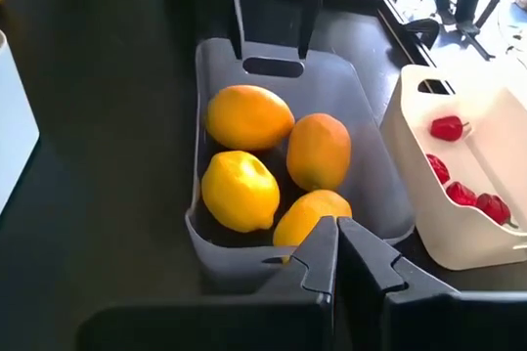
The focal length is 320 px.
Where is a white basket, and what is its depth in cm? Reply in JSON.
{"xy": [505, 160], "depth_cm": 35.1}
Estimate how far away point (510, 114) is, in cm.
34.5
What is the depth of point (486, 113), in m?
0.373
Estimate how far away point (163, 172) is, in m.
0.270
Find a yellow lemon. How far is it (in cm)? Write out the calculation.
Location: (321, 203)
Edges: (274, 234), (342, 198)
Size in the image = √((342 − 274)² + (234 − 198)²) = 77 px
Actual size ≈ 5.6 cm
Distance from the camera = focal length × actual size ÷ size in the image = 320 × 5.6 ÷ 77 = 23.3 cm
